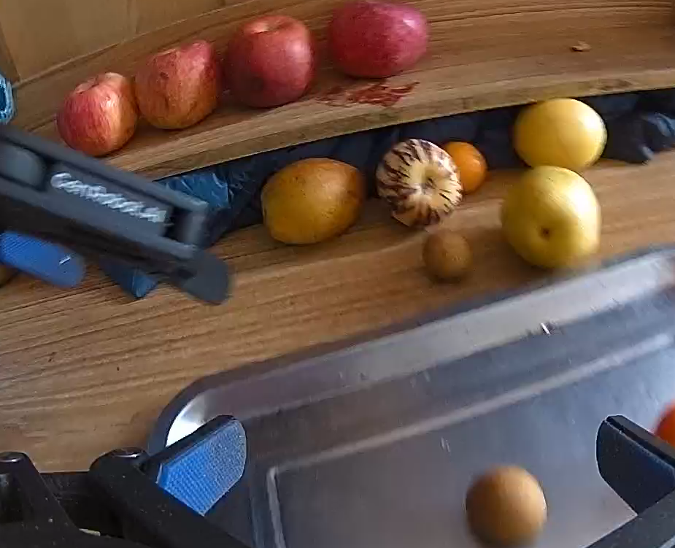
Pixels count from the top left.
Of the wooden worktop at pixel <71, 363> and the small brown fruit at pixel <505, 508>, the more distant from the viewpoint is the wooden worktop.
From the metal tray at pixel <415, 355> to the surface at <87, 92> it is 291 millimetres.
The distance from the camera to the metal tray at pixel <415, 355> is 250 millimetres.
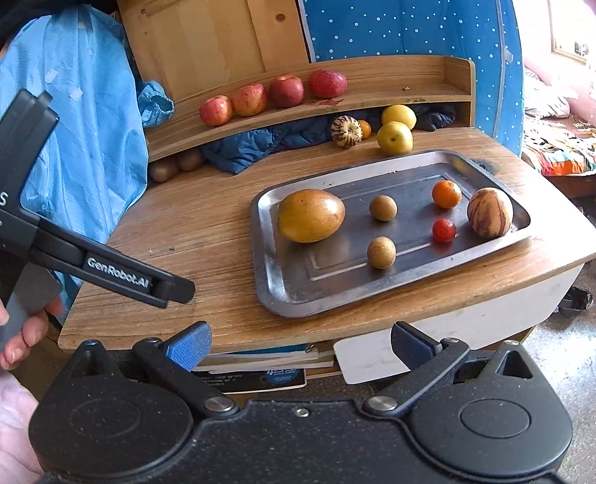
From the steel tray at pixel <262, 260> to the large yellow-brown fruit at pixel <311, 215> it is 61 millimetres.
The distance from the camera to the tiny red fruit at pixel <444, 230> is 238 millimetres.
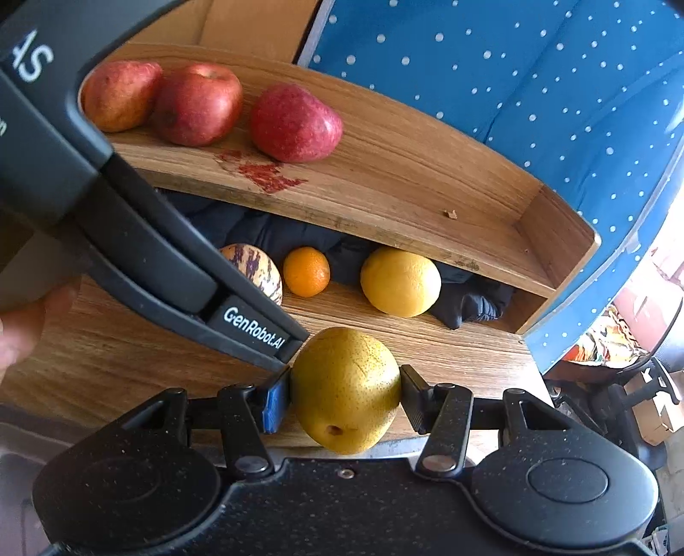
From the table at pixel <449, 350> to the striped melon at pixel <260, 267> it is 167 millimetres.
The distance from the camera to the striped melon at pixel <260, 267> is 160 millimetres.
